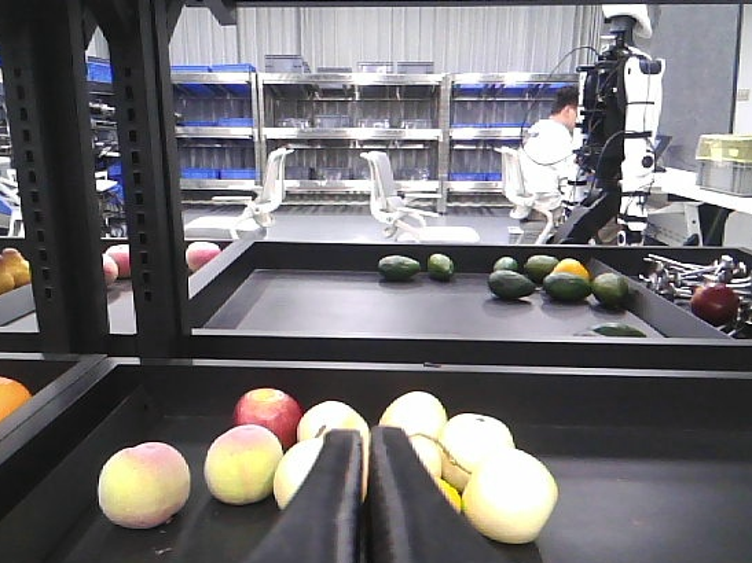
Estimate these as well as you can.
- Can the hand, opened 20 centimeters, get around the apple at (146, 477)?
[1] Yes
[2] No
- [1] Yes
- Find the depth of the apple at (146, 477).
[1] 118.8 centimeters
[2] 61.5 centimeters
[3] 443.4 centimeters
[4] 229.5 centimeters
- [2] 61.5 centimeters
